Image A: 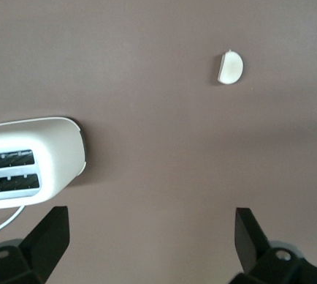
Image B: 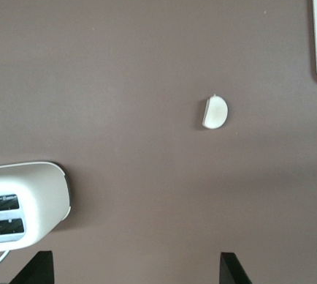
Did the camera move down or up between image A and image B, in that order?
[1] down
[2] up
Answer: 2
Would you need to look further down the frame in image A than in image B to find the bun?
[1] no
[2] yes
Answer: 1
